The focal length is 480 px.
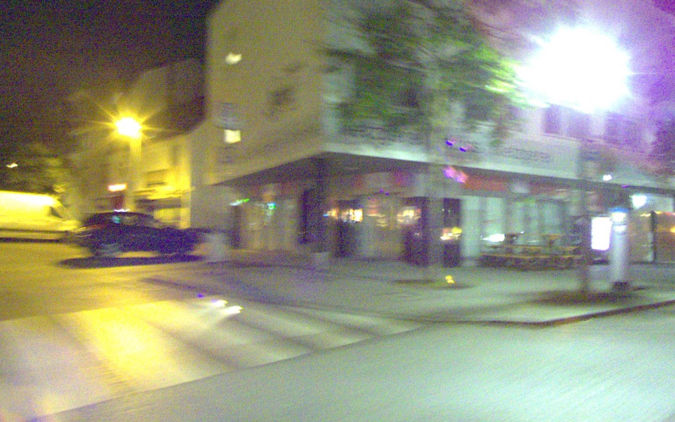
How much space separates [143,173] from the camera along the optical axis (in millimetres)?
30183

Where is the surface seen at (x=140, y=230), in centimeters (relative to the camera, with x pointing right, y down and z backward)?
(-702, 67, -1694)

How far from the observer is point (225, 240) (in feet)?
91.2

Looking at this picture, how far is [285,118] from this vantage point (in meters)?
14.8

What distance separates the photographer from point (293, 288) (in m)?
9.40

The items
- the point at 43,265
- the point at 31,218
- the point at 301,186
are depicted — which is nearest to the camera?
the point at 43,265

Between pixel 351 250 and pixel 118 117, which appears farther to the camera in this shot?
pixel 118 117

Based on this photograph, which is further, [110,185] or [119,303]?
[110,185]

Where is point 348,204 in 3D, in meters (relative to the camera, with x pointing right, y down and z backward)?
(0.41, -0.22, -17.23)

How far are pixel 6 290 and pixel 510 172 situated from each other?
15.0 metres

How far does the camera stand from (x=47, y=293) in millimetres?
8870

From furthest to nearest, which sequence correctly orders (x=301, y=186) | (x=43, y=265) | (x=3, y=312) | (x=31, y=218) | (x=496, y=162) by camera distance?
(x=31, y=218), (x=301, y=186), (x=496, y=162), (x=43, y=265), (x=3, y=312)

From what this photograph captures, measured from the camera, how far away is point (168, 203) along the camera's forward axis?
1084 inches

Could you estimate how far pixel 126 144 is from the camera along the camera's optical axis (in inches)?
1254

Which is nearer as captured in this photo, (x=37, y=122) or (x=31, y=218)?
(x=31, y=218)

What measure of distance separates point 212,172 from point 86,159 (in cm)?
2176

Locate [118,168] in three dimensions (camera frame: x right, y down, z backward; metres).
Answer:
(-15.72, -2.93, -34.00)

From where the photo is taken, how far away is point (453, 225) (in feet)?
51.7

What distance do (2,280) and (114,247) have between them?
598cm

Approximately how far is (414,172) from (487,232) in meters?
3.80

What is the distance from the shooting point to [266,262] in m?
14.8

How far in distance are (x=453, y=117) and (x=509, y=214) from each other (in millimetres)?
4743

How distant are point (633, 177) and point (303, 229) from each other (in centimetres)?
1376
